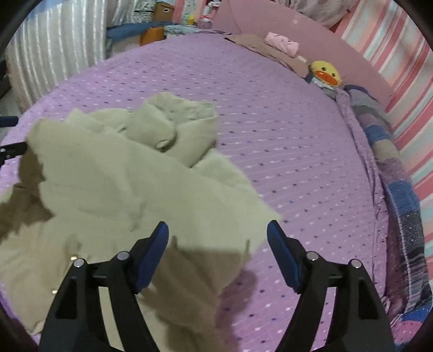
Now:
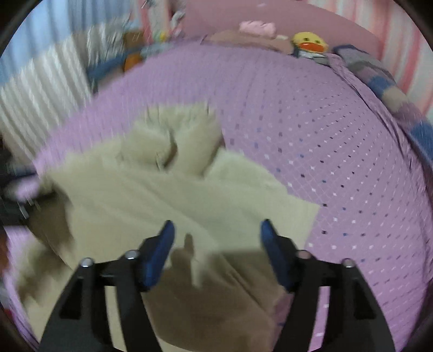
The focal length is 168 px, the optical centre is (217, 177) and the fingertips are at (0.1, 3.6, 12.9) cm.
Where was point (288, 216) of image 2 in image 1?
[253, 220]
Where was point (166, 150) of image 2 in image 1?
[169, 138]
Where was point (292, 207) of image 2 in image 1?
[258, 213]
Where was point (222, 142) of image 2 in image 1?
[215, 144]
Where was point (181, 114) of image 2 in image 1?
[187, 107]
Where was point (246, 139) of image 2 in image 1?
[236, 146]
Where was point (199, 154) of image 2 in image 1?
[193, 149]
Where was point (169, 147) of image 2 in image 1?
[171, 135]
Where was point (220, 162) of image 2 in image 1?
[209, 160]
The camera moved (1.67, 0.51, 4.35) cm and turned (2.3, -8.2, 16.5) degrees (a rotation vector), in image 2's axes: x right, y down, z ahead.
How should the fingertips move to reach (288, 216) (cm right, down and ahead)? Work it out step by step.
Same point in image 1: (253, 220)
Lens distortion: small
Corrected for the turn = (253, 220) rotated by (-2.3, 8.2, -16.5) degrees = (292, 213)
Parallax in x = 292 - 288 = 4 px, too small to triangulate
Depth ≈ 17.5 cm
Right of the camera ≈ 8.1 cm
Down from the camera ≈ 4.4 cm
Offset = (right, down, depth) - fingertips = (8.1, 4.4, 17.5) - (0.1, 3.6, 12.9) = (8.0, 0.8, 4.6) cm
Between the fingers? no
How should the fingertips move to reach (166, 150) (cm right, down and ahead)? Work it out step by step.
Same point in image 1: (169, 138)
Lens distortion: too large to triangulate
Depth ≈ 24.5 cm
Right of the camera ≈ -7.7 cm
Down from the camera ≈ -4.2 cm
Offset = (right, down, depth) - fingertips = (-7.7, -4.2, 24.5) - (0.1, 3.6, 12.9) = (-7.8, -7.8, 11.6) cm
Between the fingers? no
